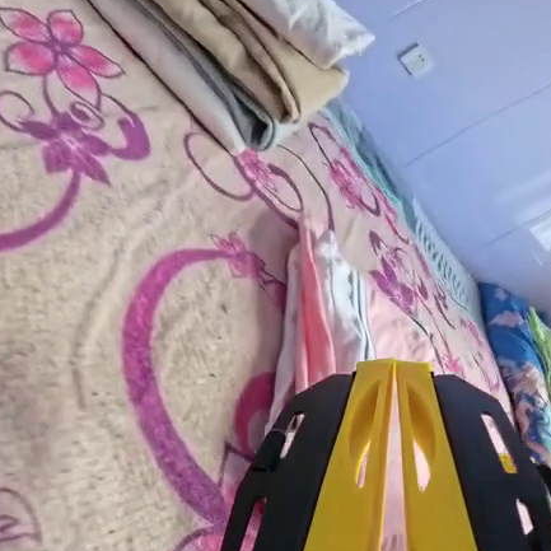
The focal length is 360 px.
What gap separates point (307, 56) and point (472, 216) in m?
1.524

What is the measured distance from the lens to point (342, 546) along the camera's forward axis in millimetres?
56

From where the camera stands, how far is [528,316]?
1.429 meters

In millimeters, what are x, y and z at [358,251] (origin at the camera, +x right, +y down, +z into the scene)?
(135, -42, 594)

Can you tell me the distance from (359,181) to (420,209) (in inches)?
32.23

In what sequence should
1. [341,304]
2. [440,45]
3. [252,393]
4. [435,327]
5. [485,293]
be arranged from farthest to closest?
[485,293]
[440,45]
[435,327]
[341,304]
[252,393]

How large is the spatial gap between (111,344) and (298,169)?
449 mm

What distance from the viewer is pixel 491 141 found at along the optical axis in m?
1.373

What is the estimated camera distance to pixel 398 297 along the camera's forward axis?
0.633m

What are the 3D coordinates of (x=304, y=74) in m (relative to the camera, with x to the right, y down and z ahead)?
(0.017, -0.220, 0.376)

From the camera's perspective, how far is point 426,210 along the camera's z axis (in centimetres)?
161.8

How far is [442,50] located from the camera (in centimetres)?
124.6

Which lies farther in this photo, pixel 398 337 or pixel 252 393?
pixel 398 337

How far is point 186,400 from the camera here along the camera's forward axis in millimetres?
198

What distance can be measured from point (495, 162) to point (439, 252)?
52.1cm

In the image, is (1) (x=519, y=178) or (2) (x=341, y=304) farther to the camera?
(1) (x=519, y=178)

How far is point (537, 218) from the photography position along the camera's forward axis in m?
1.491

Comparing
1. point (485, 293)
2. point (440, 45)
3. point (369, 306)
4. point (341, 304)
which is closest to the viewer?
point (341, 304)

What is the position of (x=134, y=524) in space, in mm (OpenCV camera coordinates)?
(-72, 101, 133)

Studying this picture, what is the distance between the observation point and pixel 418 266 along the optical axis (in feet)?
2.879

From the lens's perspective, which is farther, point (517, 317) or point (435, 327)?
point (517, 317)

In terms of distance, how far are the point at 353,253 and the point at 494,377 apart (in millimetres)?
789

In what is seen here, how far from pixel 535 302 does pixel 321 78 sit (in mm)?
2026
